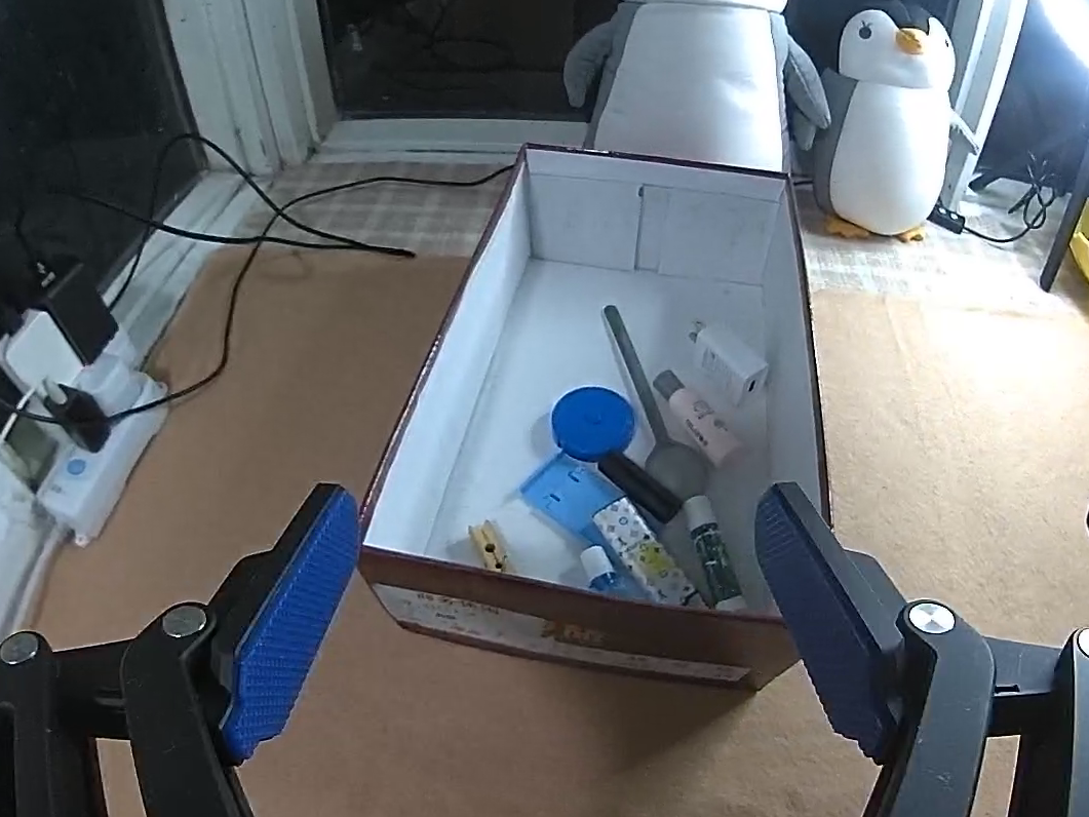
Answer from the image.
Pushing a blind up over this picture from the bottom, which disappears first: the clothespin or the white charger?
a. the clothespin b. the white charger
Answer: a
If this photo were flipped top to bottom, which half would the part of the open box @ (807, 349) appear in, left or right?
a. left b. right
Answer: b
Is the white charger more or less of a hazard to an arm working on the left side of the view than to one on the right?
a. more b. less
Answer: b
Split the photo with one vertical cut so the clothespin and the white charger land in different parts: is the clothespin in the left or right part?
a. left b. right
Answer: a
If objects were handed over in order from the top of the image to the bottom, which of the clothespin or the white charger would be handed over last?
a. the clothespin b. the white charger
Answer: a
